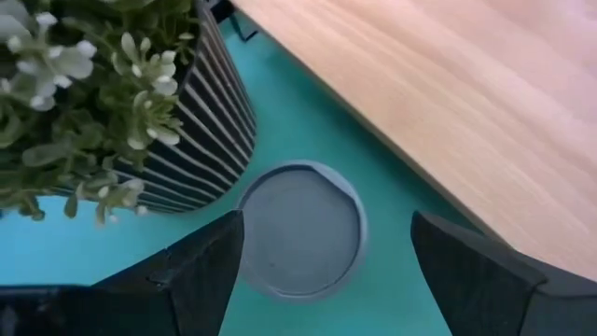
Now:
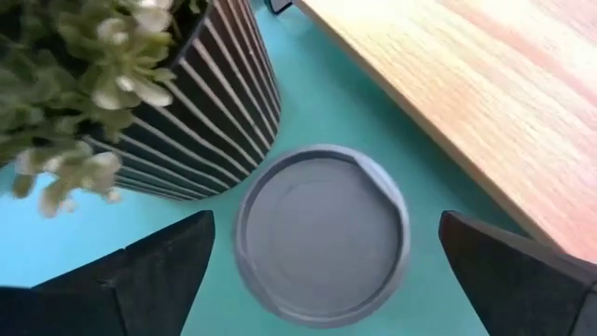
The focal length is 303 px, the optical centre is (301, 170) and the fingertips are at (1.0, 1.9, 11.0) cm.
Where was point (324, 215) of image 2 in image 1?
[298, 214]
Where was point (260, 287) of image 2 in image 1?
[254, 276]
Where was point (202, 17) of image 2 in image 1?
[191, 66]
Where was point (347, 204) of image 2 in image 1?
[315, 205]
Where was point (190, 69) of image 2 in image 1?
[184, 107]
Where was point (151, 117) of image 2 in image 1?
[160, 150]
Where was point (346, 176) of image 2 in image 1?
[314, 183]
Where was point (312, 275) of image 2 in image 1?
[292, 263]
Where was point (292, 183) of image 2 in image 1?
[272, 193]
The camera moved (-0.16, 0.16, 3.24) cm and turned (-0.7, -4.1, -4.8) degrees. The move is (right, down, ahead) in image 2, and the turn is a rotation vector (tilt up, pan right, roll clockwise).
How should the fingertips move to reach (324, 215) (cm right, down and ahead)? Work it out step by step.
In image 1: (298, 214)
Lens distortion: small
Corrected for the turn = (298, 214) rotated by (0.7, 4.1, 4.8) degrees = (316, 211)
Parallax in x = 316 - 324 = -8 px, too small to triangulate
Depth ≈ 12.1 cm
Right of the camera = (x - centre x) * depth / focal length = (324 - 301) * 12.1 / 303 = 0.9 cm
Down from the camera = (y - centre y) * depth / focal length = (215 - 170) * 12.1 / 303 = 1.8 cm
Offset = (right, down, depth) - fingertips = (0.9, 1.8, 12.1) - (1.0, 1.9, 11.0) = (-0.1, -0.1, 1.1) cm
Between the fingers? maybe
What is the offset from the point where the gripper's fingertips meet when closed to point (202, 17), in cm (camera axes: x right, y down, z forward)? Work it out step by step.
In image 1: (191, 66)
Lens distortion: small
Corrected for the turn = (191, 66) rotated by (0.7, 4.1, 4.8) degrees = (223, 56)
Parallax in y = 56 - 17 = 39 px
Pixels from centre = 56 - 170 = -114 px
Depth = (focal length * move down - pixels from centre * move ahead) / parallax = (303 * 0.16 - (-114) * 3.24) / 39 = (48.48 - (-369.36)) / 39 = 417.84 / 39 = 10.7 cm
Right of the camera = (x - centre x) * depth / focal length = (202 - 301) * 10.7 / 303 = -3.5 cm
Down from the camera = (y - centre y) * depth / focal length = (17 - 170) * 10.7 / 303 = -5.4 cm
Offset = (right, down, depth) - fingertips = (-3.5, -5.4, 10.7) - (1.0, 1.9, 11.0) = (-4.5, -7.3, -0.3) cm
Between the fingers? no
